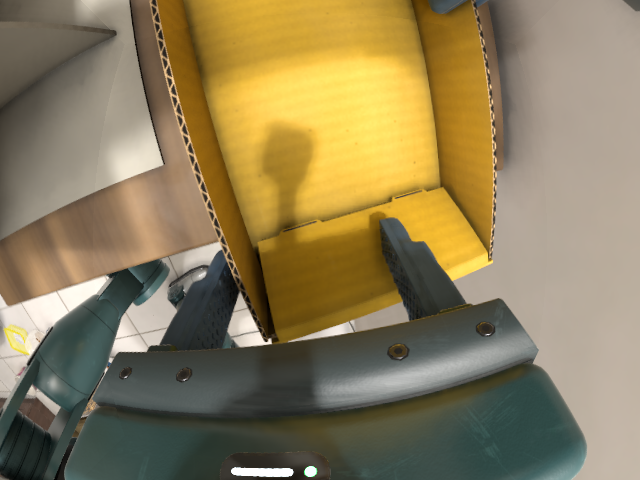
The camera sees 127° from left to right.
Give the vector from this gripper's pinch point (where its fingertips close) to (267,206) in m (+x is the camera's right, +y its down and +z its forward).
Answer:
(-0.024, -0.024, 0.010)

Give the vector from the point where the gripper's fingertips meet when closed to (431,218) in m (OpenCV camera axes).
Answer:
(0.073, -0.018, 0.011)

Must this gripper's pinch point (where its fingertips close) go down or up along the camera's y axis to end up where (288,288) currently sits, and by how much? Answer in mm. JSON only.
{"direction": "down", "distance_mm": 20}

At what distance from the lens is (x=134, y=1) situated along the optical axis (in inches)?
3.81

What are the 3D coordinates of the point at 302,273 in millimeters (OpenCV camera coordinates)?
(-9, 18, 150)

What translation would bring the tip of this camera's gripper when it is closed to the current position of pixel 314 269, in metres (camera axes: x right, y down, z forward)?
(0.003, 0.010, -0.001)

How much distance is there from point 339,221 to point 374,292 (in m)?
0.046

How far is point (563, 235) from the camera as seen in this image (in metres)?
0.160

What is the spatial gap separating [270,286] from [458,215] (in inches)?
4.68

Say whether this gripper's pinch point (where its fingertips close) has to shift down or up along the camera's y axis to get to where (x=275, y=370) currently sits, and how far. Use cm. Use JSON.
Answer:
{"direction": "down", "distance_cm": 2.3}

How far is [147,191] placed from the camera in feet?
0.474

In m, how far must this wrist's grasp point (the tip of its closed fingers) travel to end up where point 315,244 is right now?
0.007

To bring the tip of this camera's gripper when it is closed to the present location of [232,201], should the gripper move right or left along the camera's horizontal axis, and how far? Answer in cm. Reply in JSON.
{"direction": "left", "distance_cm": 3.9}

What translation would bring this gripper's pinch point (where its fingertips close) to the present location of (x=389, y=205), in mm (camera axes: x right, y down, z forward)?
(48, -26, 16)

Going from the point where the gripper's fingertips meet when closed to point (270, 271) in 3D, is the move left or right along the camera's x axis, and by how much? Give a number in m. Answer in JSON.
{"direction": "left", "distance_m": 0.020}

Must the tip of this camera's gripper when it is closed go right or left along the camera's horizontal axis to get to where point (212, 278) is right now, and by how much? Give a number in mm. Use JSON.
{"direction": "left", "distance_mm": 43}

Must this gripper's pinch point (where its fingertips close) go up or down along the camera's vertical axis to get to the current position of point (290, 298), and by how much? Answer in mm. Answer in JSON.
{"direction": "down", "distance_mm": 24}

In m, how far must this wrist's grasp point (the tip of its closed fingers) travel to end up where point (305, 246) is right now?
0.006

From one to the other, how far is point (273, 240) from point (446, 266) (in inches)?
3.84

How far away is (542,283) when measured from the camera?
191 millimetres
